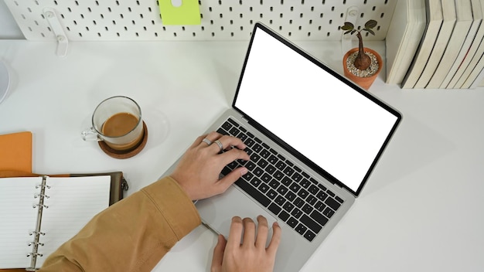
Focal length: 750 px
distance from camera to the terracotta pot at pixel (x=359, y=79) (m): 1.4
the open notebook page at pixel (x=70, y=209) depth from viewpoint (m): 1.4
the laptop screen at pixel (x=312, y=110) distance from lens (m): 1.4
d(the open notebook page at pixel (x=70, y=209), the laptop keyboard at pixel (x=282, y=185)) (m): 0.4
measured depth of the laptop keyboard at pixel (x=282, y=185) (m): 1.4
the round coaster at pixel (x=127, y=151) depth (m): 1.4
